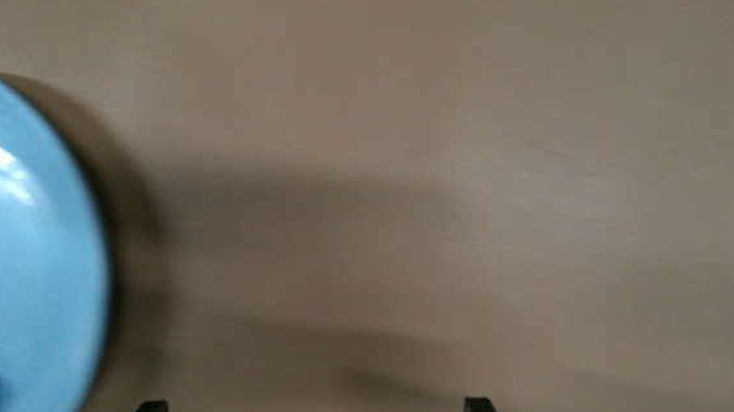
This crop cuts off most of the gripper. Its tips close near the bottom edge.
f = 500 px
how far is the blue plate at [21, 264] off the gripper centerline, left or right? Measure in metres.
0.135 meters to the left
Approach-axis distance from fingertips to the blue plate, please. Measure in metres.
0.063 meters
